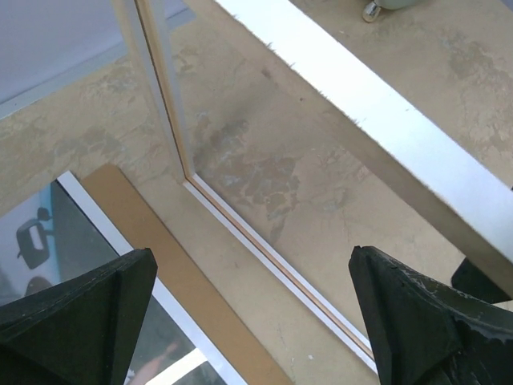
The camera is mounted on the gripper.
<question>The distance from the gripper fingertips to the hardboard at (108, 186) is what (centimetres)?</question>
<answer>33.9</answer>
